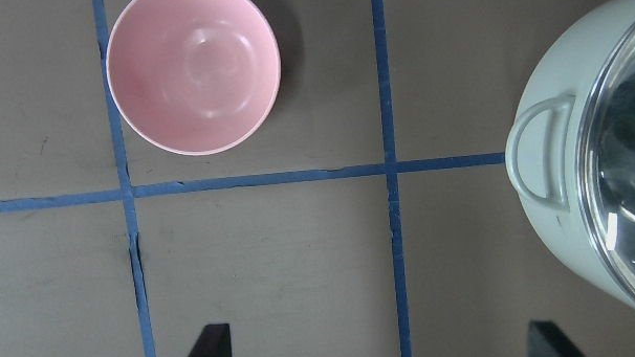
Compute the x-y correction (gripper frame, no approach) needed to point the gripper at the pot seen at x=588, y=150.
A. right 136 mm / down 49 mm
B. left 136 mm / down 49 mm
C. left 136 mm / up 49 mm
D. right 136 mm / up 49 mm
D
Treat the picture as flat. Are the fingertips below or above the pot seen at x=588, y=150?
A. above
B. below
B
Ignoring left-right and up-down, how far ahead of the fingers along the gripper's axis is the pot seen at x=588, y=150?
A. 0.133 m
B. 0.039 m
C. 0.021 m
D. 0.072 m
A
